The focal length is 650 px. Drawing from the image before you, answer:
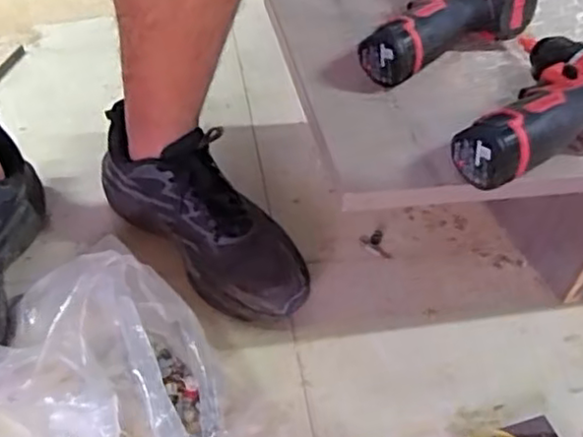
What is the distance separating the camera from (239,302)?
622 millimetres

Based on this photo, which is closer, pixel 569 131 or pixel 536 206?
pixel 569 131

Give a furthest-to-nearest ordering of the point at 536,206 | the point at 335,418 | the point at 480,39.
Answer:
the point at 536,206 > the point at 480,39 > the point at 335,418

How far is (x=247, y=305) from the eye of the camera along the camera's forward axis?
0.619m

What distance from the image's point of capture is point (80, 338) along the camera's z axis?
56.3 centimetres

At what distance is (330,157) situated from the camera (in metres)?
0.496

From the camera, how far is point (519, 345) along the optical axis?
64.8 cm

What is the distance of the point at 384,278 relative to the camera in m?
0.707

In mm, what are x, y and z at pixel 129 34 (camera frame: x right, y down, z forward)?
(-132, -150, 541)

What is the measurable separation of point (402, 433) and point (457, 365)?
3.86 inches

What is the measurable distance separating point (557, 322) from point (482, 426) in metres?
0.165

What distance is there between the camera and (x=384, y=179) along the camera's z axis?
0.476 meters

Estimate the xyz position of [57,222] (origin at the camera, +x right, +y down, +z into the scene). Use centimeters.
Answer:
(-25.8, 0.5, 72.5)

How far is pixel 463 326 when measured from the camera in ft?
2.174

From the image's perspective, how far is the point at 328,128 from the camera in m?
0.515

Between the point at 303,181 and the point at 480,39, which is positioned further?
the point at 303,181

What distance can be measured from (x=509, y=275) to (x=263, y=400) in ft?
1.042

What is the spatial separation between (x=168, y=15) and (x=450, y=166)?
0.798 ft

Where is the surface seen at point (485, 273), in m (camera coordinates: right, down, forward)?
(0.216, 0.061, 0.721)

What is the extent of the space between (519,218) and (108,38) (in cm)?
71.7

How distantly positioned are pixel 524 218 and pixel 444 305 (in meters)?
0.147

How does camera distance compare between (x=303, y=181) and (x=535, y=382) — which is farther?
(x=303, y=181)

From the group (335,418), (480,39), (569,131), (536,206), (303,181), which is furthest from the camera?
(303,181)
